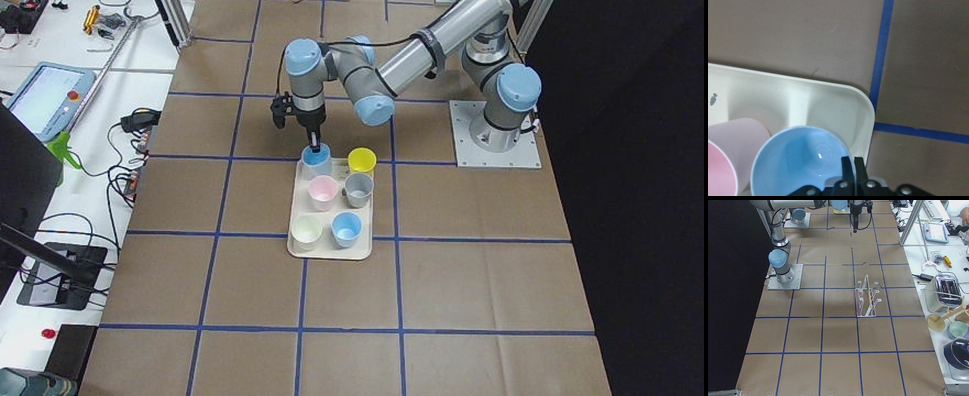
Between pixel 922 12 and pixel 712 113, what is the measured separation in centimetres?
26.8

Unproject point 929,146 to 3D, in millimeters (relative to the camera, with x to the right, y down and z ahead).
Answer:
(101, 55, 214)

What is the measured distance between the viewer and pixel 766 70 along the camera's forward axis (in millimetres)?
218

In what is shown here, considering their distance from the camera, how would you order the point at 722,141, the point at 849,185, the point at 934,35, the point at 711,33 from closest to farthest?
1. the point at 849,185
2. the point at 722,141
3. the point at 934,35
4. the point at 711,33

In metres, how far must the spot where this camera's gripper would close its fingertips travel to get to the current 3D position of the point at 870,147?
0.066

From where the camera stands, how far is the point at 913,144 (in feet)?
0.706

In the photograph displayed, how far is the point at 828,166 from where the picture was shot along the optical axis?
139 millimetres

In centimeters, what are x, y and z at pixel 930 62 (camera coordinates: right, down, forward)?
(9.4, -3.7, 19.7)

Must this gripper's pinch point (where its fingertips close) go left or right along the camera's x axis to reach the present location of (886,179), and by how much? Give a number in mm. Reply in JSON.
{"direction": "right", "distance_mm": 18}

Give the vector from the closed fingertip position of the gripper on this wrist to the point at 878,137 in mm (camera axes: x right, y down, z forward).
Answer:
(33, -13, 58)

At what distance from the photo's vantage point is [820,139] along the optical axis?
208 millimetres

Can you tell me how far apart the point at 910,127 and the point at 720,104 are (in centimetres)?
22.7

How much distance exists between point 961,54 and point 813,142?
0.594ft

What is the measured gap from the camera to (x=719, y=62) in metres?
0.223

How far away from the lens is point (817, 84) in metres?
0.212

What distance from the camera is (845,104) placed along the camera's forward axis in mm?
212

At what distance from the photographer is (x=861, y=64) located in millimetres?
206

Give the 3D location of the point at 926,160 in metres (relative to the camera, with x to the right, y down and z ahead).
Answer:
(0.100, 0.072, 0.217)

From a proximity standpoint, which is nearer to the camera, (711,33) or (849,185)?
(849,185)

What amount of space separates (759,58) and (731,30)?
45 mm

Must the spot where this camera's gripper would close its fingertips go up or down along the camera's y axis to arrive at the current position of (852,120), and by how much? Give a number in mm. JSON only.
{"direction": "up", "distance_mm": 33}

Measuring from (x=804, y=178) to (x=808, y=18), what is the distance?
0.171m

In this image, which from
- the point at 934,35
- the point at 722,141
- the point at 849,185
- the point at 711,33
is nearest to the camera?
the point at 849,185

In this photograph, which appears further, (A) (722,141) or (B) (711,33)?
(B) (711,33)

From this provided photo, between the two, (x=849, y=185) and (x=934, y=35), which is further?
(x=934, y=35)

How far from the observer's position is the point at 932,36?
19.3cm
